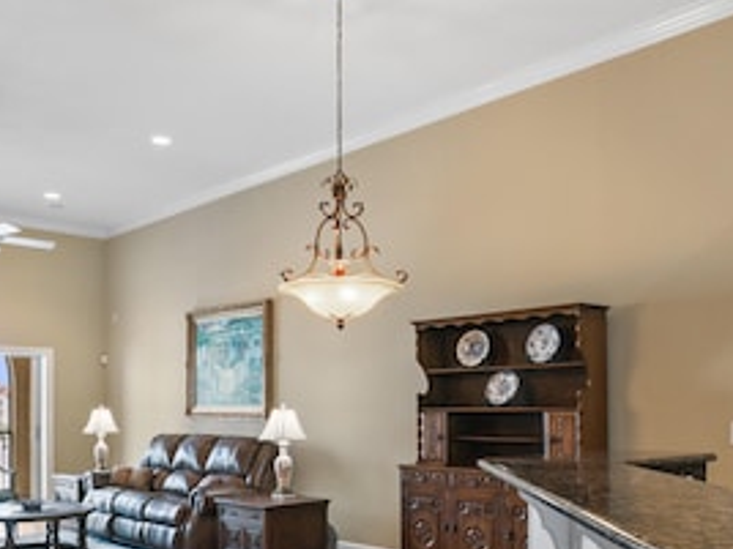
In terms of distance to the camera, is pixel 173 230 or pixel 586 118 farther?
pixel 173 230

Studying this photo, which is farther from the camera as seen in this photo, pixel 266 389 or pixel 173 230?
pixel 173 230

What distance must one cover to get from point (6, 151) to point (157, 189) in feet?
5.31

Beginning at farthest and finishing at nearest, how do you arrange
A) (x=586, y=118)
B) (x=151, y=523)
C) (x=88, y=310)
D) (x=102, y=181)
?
(x=88, y=310) → (x=102, y=181) → (x=151, y=523) → (x=586, y=118)

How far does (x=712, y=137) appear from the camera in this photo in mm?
4763

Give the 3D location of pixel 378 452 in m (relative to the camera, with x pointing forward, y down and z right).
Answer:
(6.32, 1.41, 0.08)

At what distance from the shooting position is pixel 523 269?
5607 mm

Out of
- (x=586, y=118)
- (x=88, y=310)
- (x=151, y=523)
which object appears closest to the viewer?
(x=586, y=118)

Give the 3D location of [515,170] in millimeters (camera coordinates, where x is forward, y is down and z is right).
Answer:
(5749, -658, 974)

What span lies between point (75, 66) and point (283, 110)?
60.3 inches

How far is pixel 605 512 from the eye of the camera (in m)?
1.38

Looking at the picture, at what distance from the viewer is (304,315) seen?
7168 millimetres

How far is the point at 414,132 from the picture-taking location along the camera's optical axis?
21.2ft

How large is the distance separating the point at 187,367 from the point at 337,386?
229 centimetres

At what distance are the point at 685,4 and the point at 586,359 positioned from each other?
1.99 metres

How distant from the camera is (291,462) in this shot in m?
6.47

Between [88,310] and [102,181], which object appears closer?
[102,181]

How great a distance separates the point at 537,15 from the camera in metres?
4.91

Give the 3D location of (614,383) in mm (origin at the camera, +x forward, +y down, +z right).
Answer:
(4989, 679, 1460)

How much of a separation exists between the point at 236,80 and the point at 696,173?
9.66 ft

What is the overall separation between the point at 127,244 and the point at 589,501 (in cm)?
889

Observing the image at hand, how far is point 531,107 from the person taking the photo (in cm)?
570

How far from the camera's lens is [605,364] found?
16.5ft
